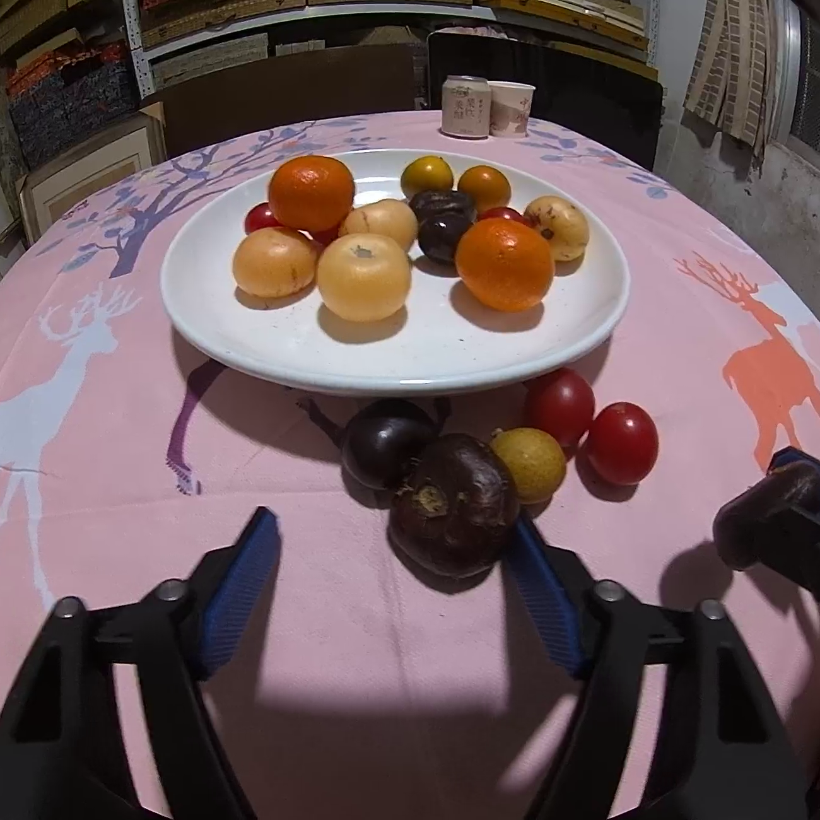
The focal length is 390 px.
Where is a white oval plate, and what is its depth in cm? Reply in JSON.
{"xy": [395, 352], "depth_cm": 16.3}
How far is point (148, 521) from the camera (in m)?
0.13
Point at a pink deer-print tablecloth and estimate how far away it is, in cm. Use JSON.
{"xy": [79, 441], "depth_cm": 14.8}
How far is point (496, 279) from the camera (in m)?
0.15
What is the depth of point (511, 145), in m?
0.40
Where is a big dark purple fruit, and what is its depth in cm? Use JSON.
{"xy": [454, 504], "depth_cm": 10.4}
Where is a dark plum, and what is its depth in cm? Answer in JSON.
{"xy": [386, 441], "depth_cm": 12.1}
